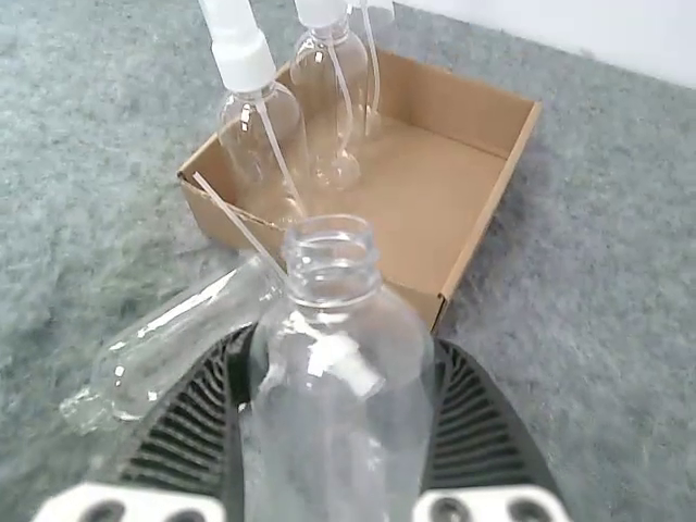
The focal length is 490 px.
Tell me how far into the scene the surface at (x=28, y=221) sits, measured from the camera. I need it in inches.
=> 12.5 inches.
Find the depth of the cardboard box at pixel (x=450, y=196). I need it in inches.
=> 13.2 inches.
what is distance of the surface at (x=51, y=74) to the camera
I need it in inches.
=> 16.2 inches.
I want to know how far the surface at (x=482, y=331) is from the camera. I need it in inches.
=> 10.9 inches.
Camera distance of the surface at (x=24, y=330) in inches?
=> 10.7 inches.
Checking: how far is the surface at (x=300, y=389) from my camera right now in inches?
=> 4.4 inches.
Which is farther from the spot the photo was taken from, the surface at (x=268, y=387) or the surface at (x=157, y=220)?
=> The surface at (x=157, y=220).
